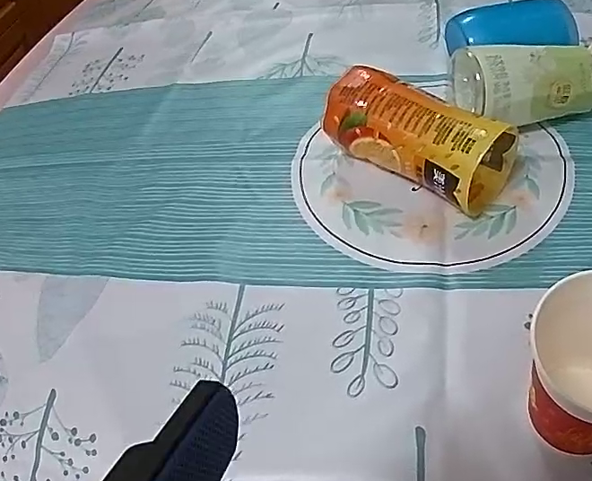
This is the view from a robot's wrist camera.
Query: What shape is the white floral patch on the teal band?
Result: Oval
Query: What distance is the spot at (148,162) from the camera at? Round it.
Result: Around 45 cm
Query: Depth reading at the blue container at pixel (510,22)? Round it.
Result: Around 41 cm
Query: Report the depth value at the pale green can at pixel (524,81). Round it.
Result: Around 35 cm
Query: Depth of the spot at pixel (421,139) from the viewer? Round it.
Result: Around 33 cm
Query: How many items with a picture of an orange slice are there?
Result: Just one
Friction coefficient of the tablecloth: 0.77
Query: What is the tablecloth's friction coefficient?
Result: The tablecloth's friction coefficient is 0.77.
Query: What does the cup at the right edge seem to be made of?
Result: It seems to be made of paper.
